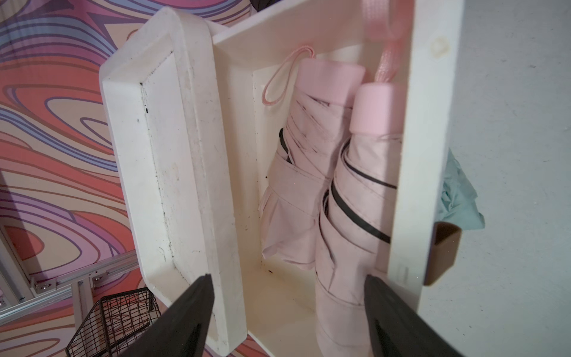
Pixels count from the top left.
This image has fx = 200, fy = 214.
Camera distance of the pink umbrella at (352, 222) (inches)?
It's 4.4 inches away.
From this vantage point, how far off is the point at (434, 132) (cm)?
Around 7.4 centimeters.
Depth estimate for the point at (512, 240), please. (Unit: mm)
Estimated at 215 millimeters.
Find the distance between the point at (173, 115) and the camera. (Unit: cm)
That's 19.2 centimeters.
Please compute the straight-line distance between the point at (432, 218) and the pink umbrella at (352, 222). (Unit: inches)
Roughly 1.6 inches in a straight line.
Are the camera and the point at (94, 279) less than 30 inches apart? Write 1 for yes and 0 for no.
1
